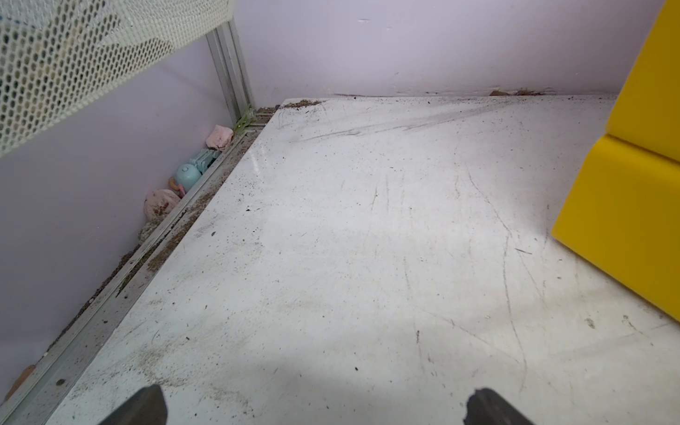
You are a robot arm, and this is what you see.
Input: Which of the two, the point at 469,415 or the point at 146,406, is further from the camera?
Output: The point at 469,415
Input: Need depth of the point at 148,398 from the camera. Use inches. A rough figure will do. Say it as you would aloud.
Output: Three inches
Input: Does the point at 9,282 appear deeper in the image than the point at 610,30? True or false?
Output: False
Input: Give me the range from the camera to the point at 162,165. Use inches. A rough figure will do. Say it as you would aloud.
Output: Fourteen inches
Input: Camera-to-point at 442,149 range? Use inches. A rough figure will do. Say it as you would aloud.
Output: Thirteen inches
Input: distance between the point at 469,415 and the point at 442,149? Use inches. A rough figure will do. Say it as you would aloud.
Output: Nine inches
